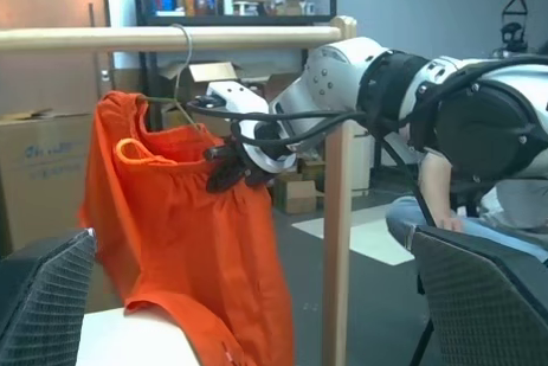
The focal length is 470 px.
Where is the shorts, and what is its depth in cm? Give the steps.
Pixel: (186, 258)
Opposite edges: (128, 313), (254, 187)
Size in the image = √((254 − 128)² + (313 − 187)²) = 178 px
True size ≈ 20.5 cm
Distance from the camera = focal length × true size / size in the image = 470 × 20.5 / 178 = 54.1 cm
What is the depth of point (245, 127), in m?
0.45
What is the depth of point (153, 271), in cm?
57.6
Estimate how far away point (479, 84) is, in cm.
29.6
